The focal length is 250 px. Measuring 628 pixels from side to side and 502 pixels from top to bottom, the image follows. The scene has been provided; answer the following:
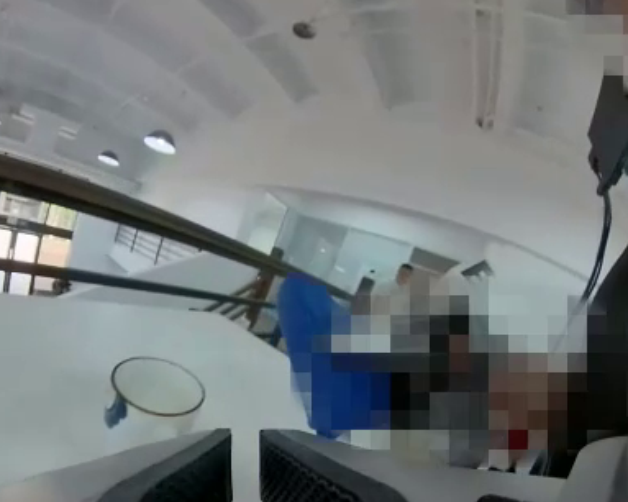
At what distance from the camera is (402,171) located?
3411mm

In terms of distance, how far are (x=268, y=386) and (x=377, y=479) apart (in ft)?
1.562

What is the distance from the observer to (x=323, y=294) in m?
0.227

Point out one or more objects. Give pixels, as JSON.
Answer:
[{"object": "mug", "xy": [158, 389]}]

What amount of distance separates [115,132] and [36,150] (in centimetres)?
206.1

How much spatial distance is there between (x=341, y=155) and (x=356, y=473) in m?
4.028

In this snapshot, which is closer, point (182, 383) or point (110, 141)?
point (182, 383)

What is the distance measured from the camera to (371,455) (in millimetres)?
72

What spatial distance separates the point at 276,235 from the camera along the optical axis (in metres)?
5.614

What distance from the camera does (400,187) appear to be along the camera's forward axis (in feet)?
11.109

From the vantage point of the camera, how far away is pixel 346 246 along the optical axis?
5460 millimetres

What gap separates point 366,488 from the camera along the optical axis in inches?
2.07

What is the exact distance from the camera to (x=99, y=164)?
5180mm

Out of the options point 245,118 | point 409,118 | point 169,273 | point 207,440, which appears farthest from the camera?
point 245,118

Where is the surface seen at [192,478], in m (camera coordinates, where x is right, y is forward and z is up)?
(-0.036, 0.053, -0.076)

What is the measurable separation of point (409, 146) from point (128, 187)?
660.2cm

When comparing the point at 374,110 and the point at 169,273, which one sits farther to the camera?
the point at 374,110

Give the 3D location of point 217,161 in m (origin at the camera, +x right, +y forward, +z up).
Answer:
(-1.827, 4.726, 1.863)
